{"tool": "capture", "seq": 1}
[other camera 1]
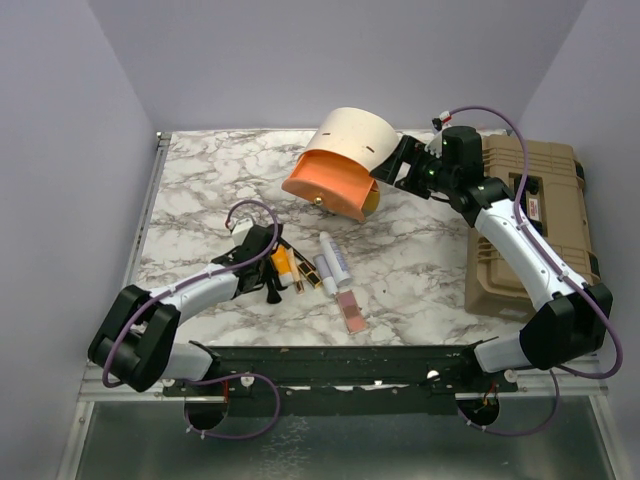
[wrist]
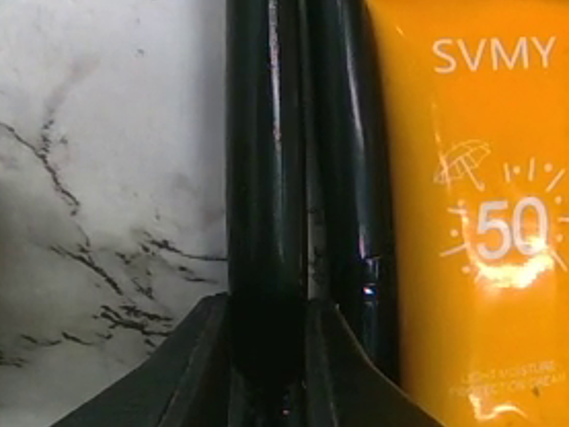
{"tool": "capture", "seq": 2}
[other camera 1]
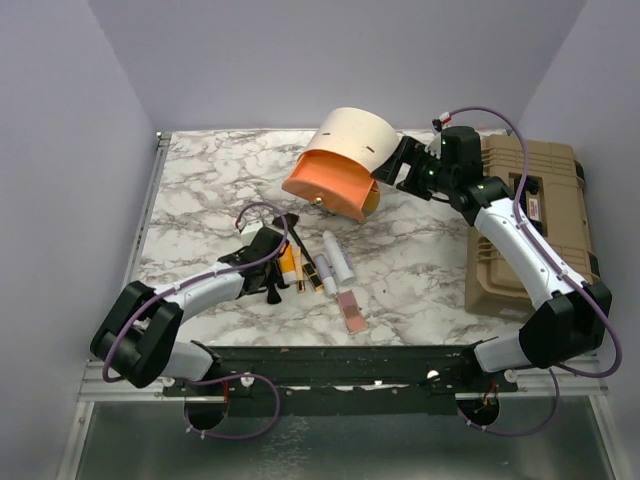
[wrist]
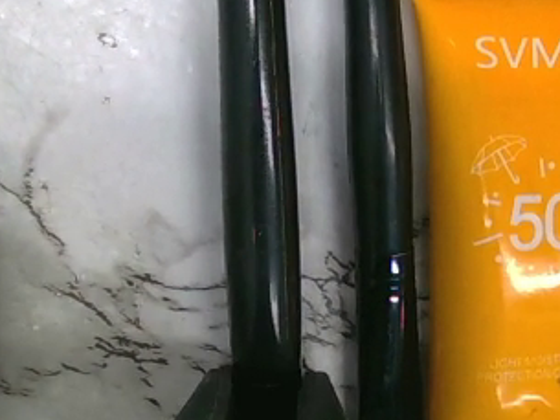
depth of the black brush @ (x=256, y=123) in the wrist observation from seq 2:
0.13 m
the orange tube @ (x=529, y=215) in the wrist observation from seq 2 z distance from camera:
0.13 m
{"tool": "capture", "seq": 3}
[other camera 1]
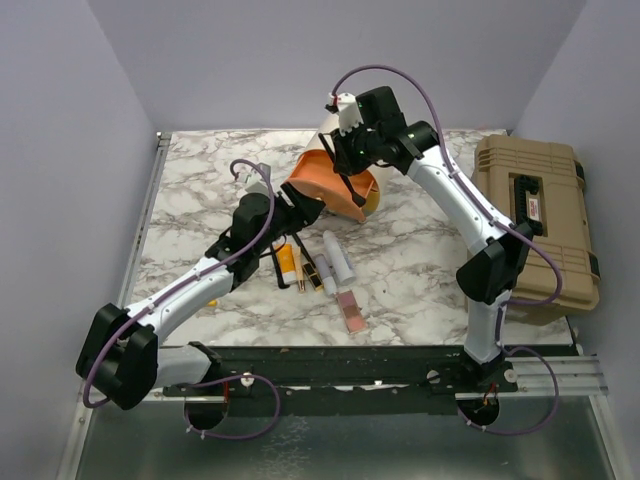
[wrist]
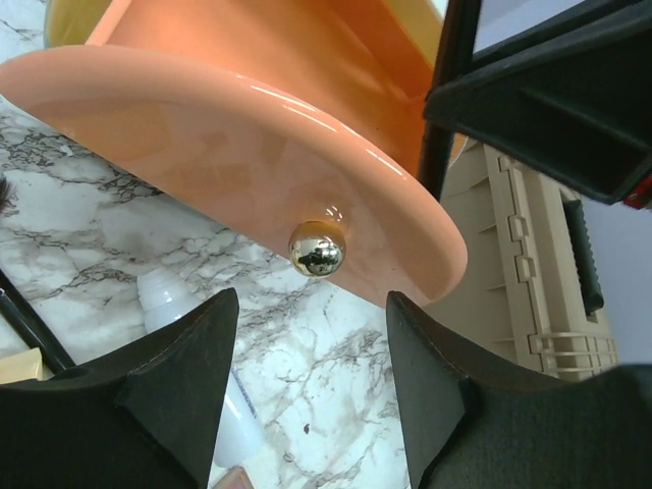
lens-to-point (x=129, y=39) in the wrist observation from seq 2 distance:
0.14 m
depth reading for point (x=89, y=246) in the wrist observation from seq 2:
0.14 m
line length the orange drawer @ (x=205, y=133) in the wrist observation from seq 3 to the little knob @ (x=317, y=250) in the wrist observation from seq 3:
0.06 m
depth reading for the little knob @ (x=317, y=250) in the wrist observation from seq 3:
0.15 m
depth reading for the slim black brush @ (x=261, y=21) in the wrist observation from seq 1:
0.13 m
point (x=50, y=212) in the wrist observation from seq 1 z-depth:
0.14 m
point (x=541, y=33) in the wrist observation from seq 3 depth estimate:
0.15 m
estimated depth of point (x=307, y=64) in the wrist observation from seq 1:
0.14 m
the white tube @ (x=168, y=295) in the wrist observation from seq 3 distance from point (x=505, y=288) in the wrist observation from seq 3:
0.38 m
